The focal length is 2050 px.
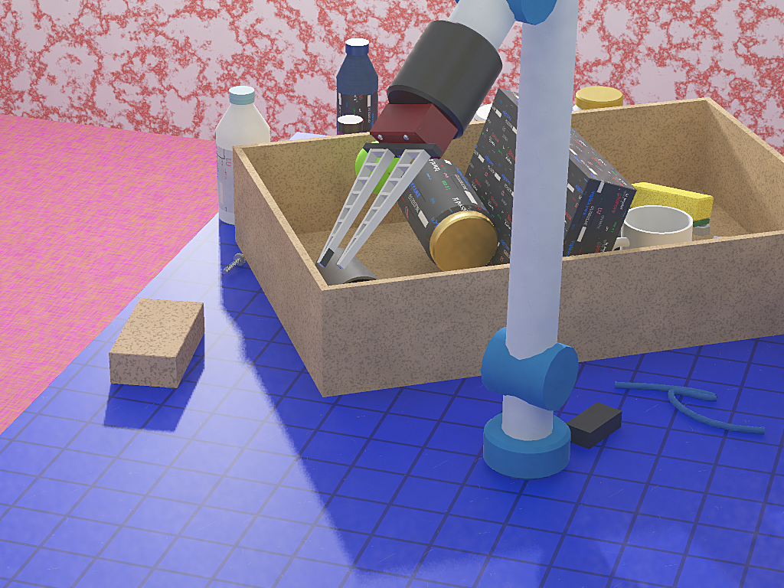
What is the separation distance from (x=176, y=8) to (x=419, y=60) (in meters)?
3.45

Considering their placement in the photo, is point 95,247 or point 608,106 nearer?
point 608,106

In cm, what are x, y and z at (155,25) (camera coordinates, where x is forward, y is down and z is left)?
(504.5, -66.0, 58.0)

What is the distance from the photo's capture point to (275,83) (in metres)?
5.01

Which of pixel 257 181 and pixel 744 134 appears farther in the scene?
pixel 744 134

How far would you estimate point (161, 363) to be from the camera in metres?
2.08

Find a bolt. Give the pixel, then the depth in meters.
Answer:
(236, 261), 2.349 meters

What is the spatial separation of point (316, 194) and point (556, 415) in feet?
1.67

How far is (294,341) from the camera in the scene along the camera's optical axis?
2.18 meters

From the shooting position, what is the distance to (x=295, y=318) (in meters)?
2.15

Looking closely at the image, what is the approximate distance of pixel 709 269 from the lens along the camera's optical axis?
2.15 metres

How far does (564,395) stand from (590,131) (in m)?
0.64

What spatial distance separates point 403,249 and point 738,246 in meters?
0.43

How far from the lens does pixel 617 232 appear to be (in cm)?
213.5

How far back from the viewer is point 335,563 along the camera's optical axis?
5.924 ft

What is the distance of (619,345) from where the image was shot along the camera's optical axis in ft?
7.08

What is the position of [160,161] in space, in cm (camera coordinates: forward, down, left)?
(500.3, -32.2, 56.4)

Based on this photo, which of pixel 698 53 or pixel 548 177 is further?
pixel 698 53
